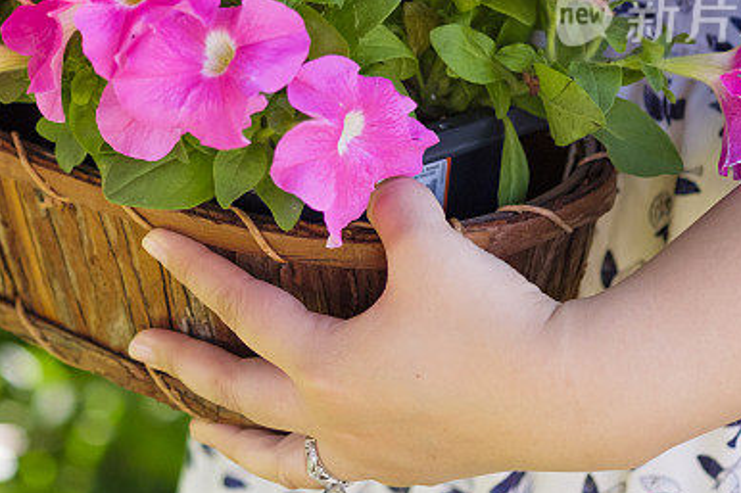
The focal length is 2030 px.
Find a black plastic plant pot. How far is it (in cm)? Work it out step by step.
Position in the image: (482, 160)
Edges: (419, 179), (551, 140)
Size in the image = sqrt((551 - 419)^2 + (179 - 140)^2) = 138 px
True size: about 5.1 cm
Distance = focal length * true size / size in the image = 2030 * 5.1 / 138 = 75.0 cm
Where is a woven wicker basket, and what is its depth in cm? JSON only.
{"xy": [121, 292], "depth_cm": 79.4}
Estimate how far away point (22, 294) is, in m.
0.828
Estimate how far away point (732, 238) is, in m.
0.709
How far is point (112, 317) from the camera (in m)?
0.804
